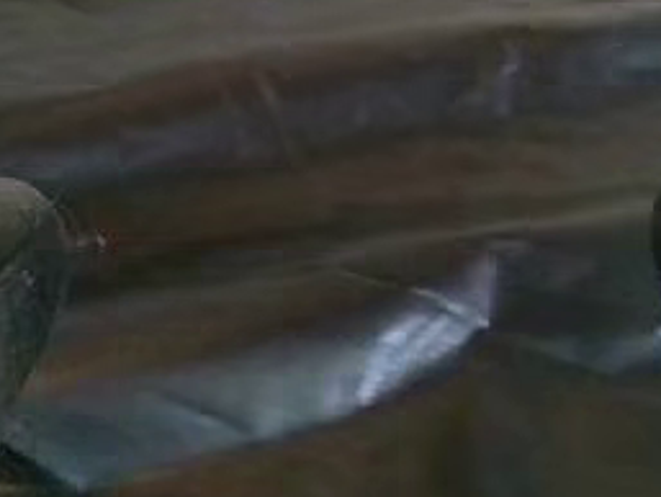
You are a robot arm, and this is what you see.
Operator: does point (x=27, y=364) sit further than 6.6 centimetres away from the lens
[A] Yes
[B] No
Robot: [A]
Operator: Compute the depth of point (x=45, y=212) in camera coordinates.
[A] 9.3 centimetres
[B] 5.8 centimetres
Robot: [A]
Operator: Estimate the camera's range to point (x=32, y=253).
[A] 8.8 centimetres
[B] 5.6 centimetres
Robot: [A]
Operator: Judging from the image, how far is point (x=45, y=212) from point (x=9, y=397)?
[A] 1.7 centimetres
[B] 5.9 centimetres
[C] 3.1 centimetres
Robot: [A]
